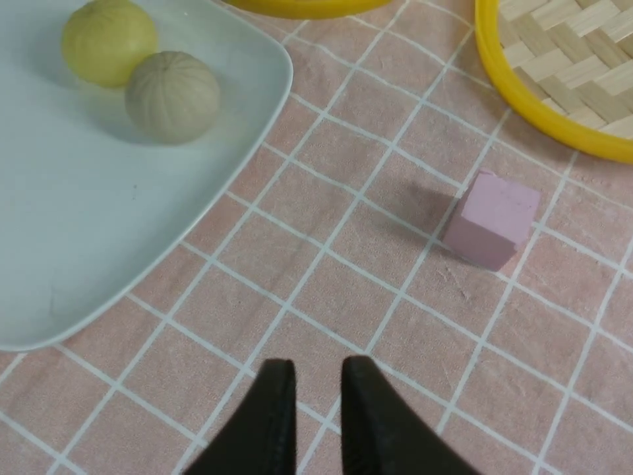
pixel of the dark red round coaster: No dark red round coaster visible.
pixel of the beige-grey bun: (172, 96)
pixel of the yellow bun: (109, 41)
